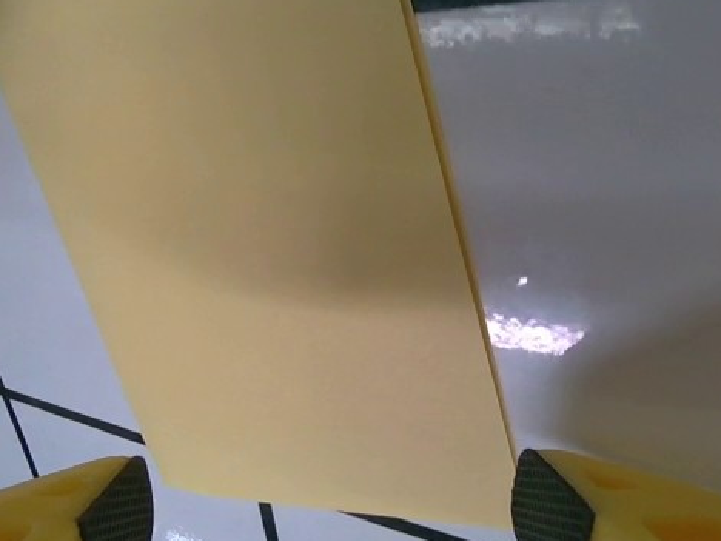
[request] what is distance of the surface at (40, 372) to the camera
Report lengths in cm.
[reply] 17.0
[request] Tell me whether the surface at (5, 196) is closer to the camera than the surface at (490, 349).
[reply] no
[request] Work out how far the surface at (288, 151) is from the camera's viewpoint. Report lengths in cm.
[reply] 10.2
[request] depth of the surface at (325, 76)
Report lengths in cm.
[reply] 9.3
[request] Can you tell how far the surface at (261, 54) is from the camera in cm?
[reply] 9.6
